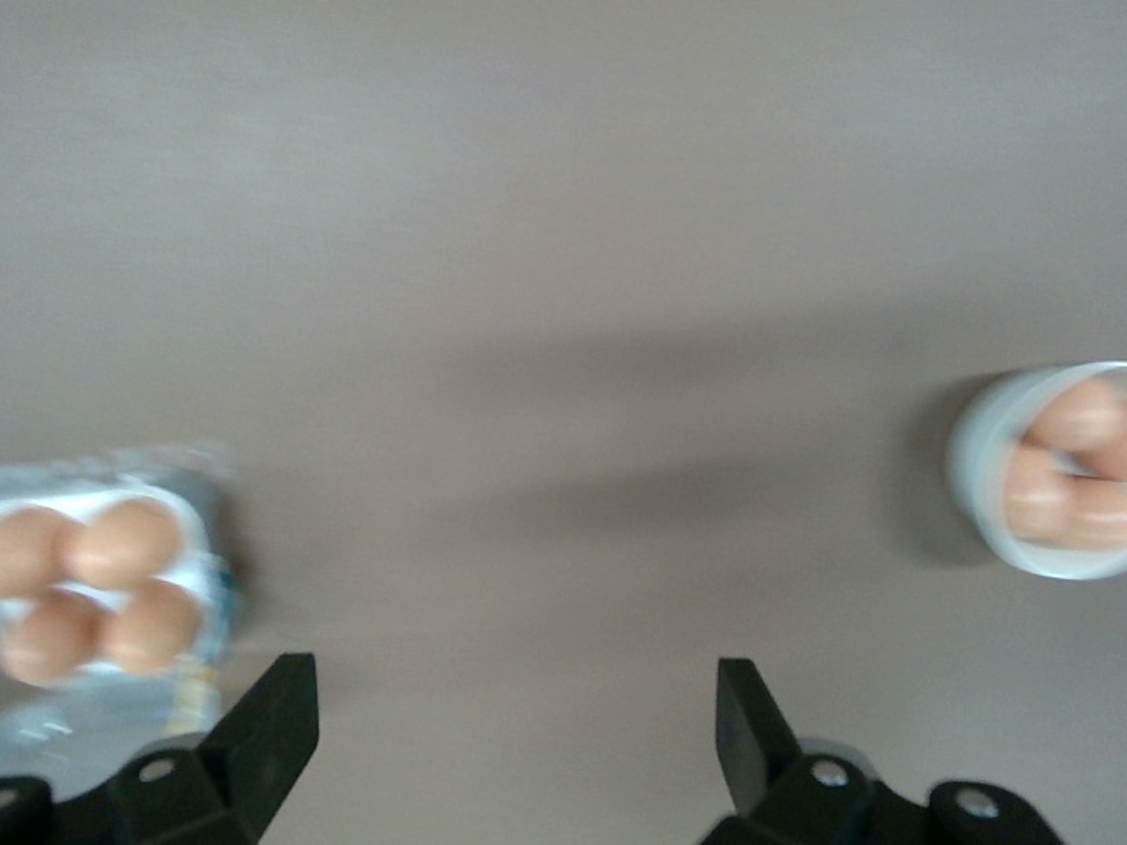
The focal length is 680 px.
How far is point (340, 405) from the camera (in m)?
0.35
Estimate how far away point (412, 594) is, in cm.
38.1
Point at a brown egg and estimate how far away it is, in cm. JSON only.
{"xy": [154, 625], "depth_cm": 31.9}
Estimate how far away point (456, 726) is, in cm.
40.5
